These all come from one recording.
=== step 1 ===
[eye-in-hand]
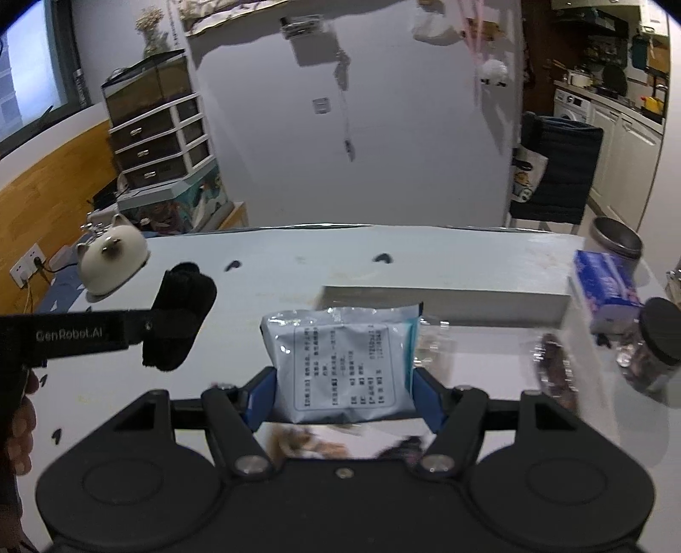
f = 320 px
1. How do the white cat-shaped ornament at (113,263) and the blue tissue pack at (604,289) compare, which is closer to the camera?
the blue tissue pack
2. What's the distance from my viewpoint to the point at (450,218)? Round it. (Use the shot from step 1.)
116 cm
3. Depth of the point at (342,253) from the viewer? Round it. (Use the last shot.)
51 cm
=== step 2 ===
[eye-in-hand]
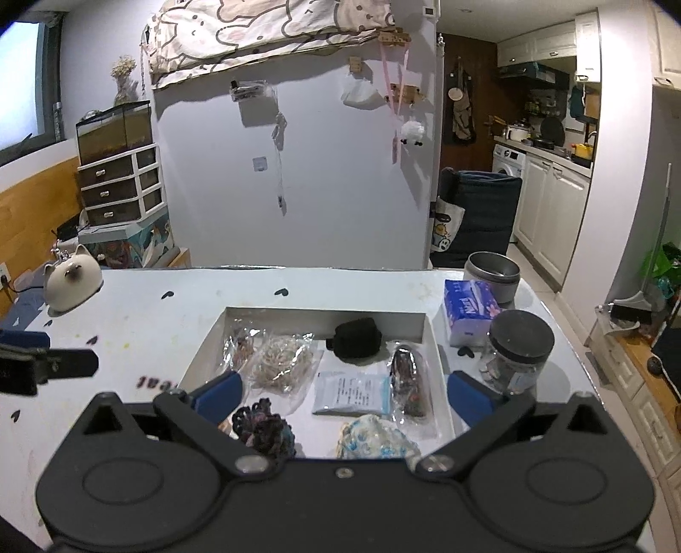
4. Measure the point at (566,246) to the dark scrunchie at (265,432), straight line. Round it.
212 cm
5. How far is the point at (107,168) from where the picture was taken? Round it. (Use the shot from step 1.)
105 cm
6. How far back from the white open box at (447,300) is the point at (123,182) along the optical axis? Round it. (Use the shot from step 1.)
70 cm
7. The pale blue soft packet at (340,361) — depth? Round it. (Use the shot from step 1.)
14 cm
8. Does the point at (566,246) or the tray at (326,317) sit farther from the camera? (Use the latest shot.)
the point at (566,246)
